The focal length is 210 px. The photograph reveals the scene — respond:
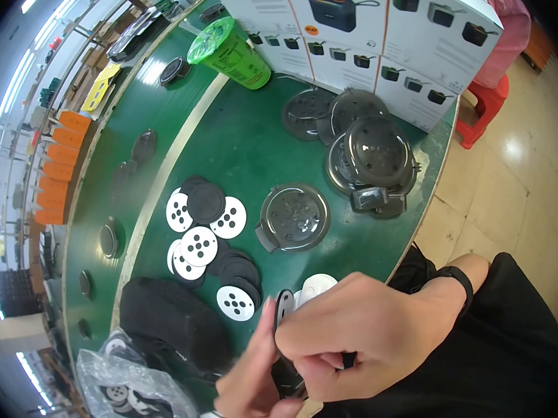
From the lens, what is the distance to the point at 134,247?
37.1cm

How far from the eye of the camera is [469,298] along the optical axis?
0.130 meters

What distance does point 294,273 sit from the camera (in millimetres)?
281

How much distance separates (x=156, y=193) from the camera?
14.33 inches

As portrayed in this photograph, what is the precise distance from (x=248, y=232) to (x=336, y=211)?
0.419 ft

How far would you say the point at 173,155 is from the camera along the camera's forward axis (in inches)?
14.15

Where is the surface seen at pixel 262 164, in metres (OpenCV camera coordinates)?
(-0.024, -0.067, 0.314)

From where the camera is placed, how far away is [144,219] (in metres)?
0.369

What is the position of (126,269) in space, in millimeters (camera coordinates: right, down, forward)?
(-339, 132, 372)

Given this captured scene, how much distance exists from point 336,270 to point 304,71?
304 mm

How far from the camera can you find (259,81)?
0.305 metres

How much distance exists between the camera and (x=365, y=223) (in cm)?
26.4

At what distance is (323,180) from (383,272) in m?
0.150

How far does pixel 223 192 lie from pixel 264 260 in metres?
0.121

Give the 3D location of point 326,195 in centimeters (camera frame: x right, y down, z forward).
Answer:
(6.5, -1.8, 28.4)

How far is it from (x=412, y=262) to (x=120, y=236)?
64.2 cm

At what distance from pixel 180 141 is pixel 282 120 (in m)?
0.197

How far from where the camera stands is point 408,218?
0.249 metres
